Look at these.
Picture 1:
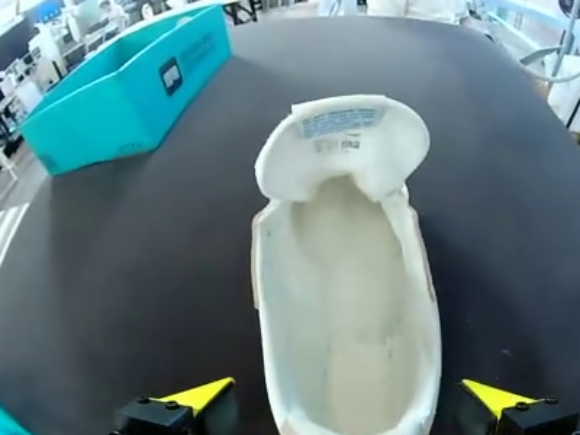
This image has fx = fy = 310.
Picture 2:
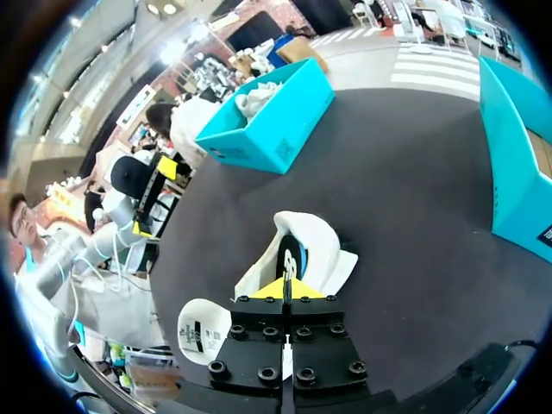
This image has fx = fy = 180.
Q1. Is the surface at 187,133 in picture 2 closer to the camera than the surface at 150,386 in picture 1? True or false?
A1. False

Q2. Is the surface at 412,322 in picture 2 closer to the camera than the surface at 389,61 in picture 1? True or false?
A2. True

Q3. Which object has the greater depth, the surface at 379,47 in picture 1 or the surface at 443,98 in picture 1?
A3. The surface at 379,47 in picture 1

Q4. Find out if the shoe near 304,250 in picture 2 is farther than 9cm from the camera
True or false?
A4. True

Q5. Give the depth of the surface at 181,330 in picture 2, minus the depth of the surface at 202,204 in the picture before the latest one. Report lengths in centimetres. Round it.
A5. -21cm

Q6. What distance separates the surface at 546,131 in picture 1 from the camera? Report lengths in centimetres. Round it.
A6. 34cm

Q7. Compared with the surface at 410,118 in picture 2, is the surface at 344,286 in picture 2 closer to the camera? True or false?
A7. True

